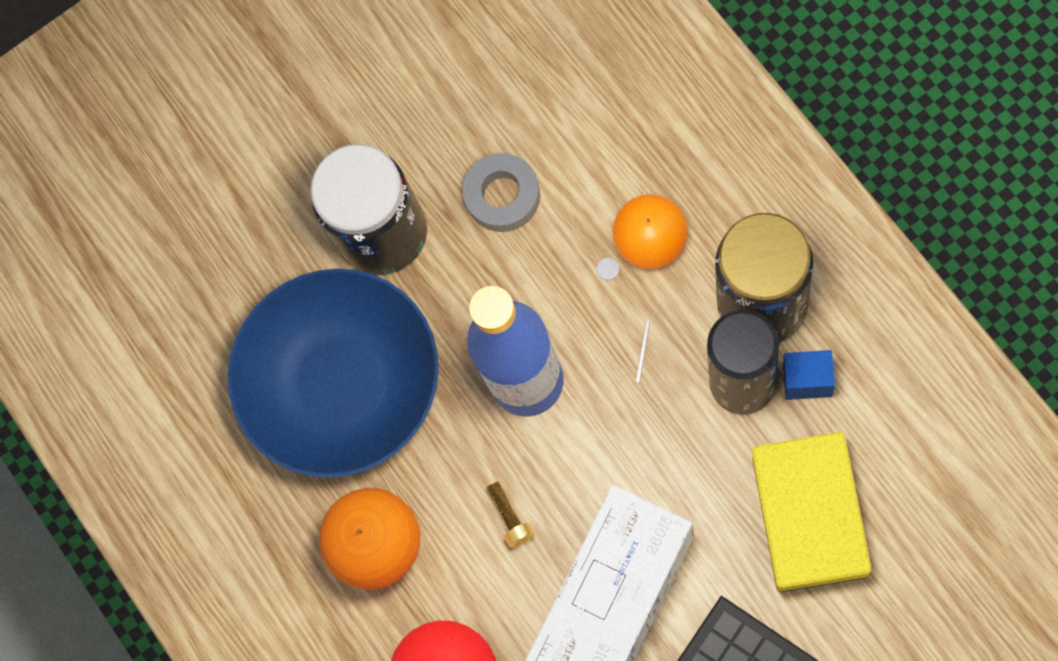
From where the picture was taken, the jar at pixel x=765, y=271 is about 1.41 m away.
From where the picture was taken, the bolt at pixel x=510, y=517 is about 1.51 m away.
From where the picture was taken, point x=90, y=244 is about 1.62 m away.
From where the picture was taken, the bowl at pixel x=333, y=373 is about 1.56 m away.
